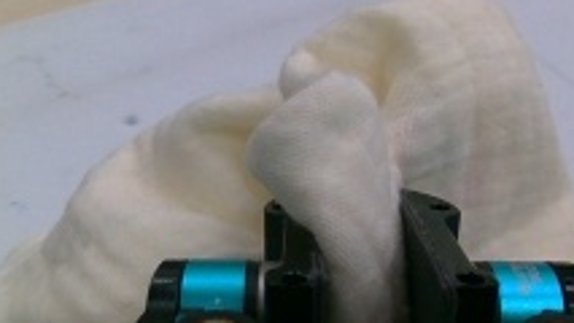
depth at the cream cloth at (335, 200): 9.5 cm
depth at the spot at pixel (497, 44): 13.7 cm
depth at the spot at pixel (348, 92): 10.8 cm
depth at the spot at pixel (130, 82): 27.3 cm
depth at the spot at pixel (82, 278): 13.7 cm
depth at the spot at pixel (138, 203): 14.1 cm
